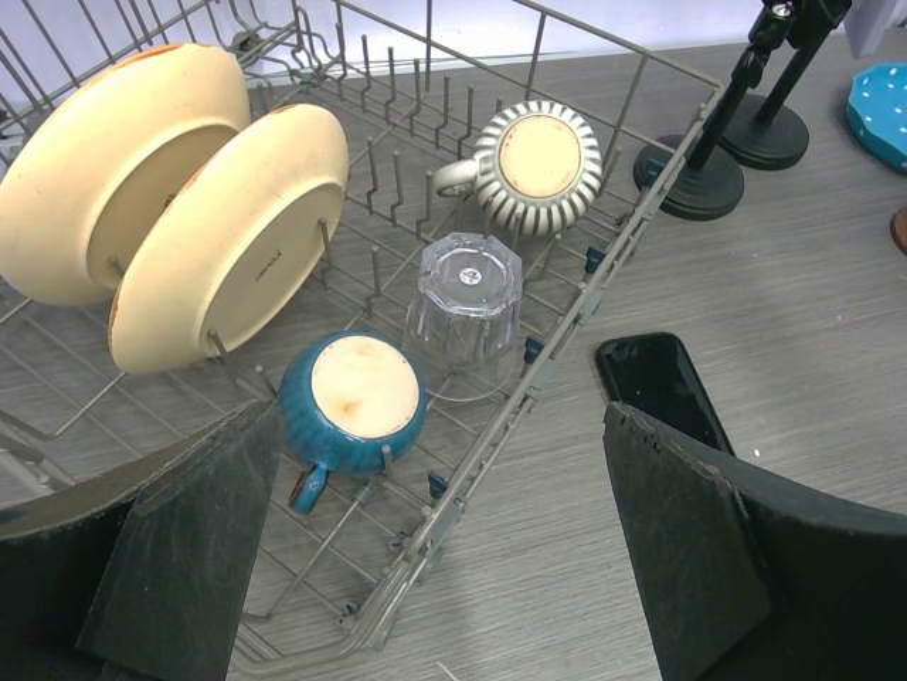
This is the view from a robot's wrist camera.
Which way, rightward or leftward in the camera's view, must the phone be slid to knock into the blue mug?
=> leftward
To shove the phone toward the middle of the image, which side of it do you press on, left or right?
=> right
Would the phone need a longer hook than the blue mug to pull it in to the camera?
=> yes
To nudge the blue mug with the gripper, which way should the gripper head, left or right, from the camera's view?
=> left
